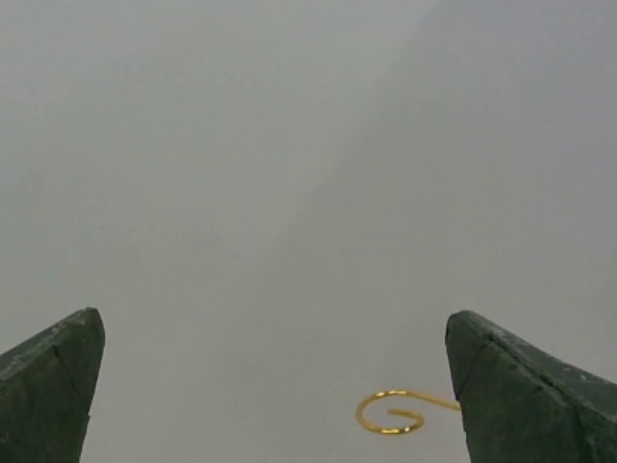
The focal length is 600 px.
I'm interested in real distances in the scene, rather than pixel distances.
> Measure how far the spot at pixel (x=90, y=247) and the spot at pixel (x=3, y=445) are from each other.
My estimate is 403 millimeters.
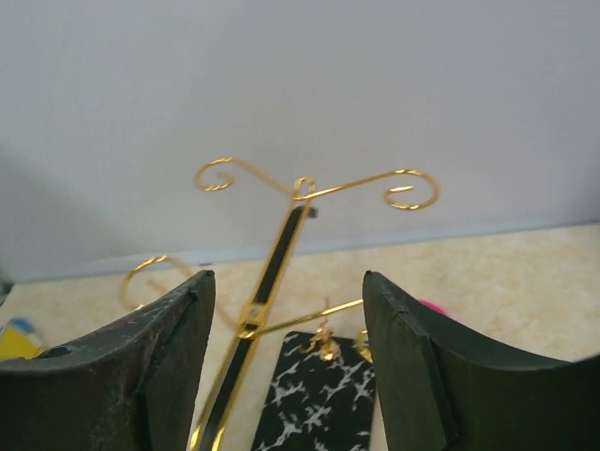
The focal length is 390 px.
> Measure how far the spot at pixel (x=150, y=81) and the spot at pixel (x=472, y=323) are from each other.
My estimate is 552 millimeters.
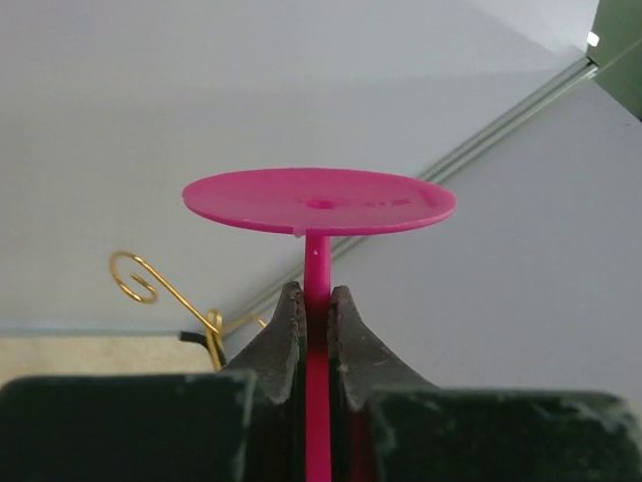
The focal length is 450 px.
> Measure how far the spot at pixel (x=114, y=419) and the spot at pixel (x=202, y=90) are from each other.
My estimate is 462 millimeters.
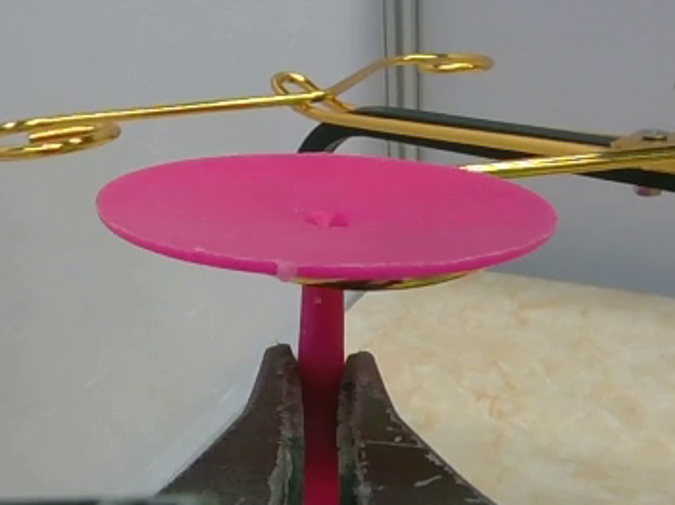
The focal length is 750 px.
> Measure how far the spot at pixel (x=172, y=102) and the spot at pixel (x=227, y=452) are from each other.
My estimate is 441 millimeters.
